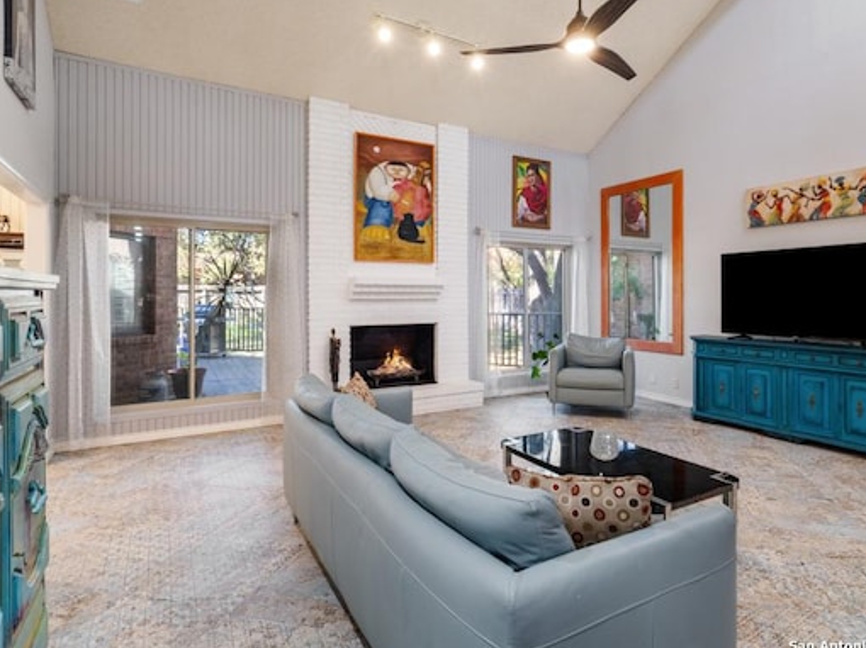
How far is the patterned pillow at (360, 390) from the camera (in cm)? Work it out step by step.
Opposite edges: (340, 387), (376, 404)
Actual size ≈ 23.9 cm
Apparent size = √((376 − 340)² + (404 − 387)²) = 40 px
Focal length ≈ 520 px
Depth = focal length × actual size / apparent size = 520 × 23.9 / 40 = 310.7 cm
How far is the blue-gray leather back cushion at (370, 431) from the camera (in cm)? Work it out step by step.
Opposite edges: (337, 394), (403, 430)
Actual size ≈ 29.5 cm
Apparent size = √((403 − 337)² + (430 − 394)²) = 75 px
Depth = focal length × actual size / apparent size = 520 × 29.5 / 75 = 204.5 cm
